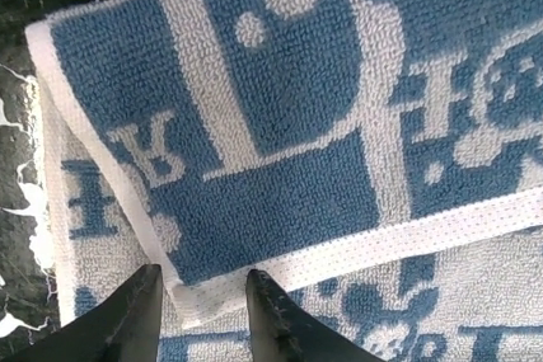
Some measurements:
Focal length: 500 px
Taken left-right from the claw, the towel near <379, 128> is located 1.8 inches to the right.
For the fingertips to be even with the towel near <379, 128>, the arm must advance 0.8 inches.
